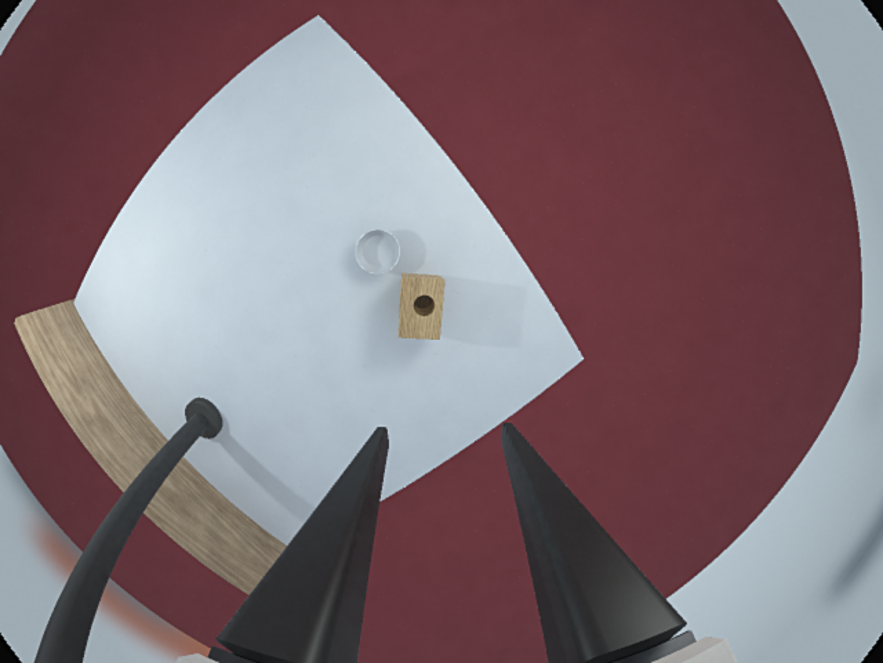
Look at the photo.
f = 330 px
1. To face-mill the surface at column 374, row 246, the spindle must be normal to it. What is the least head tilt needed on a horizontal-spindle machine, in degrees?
approx. 89°
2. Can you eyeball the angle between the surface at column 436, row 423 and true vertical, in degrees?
approx. 90°
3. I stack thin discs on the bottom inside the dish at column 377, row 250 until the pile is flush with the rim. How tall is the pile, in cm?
approx. 2.0 centimetres
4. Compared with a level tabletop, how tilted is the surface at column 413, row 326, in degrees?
approx. 0°
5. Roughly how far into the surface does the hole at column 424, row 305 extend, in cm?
approx. 5.9 centimetres
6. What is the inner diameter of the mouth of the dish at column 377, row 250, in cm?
approx. 6.7 centimetres
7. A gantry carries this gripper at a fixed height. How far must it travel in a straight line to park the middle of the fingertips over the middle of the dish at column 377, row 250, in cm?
approx. 9.5 centimetres
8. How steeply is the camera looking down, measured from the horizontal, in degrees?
approx. 74°
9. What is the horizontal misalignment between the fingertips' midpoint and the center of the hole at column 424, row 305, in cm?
approx. 1.2 centimetres
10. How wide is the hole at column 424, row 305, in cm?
approx. 3.2 centimetres
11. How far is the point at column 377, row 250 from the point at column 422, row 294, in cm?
approx. 11.5 centimetres
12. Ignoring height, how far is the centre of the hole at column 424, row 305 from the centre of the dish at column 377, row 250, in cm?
approx. 10.5 centimetres
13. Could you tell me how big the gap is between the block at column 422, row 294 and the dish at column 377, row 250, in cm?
approx. 1.7 centimetres
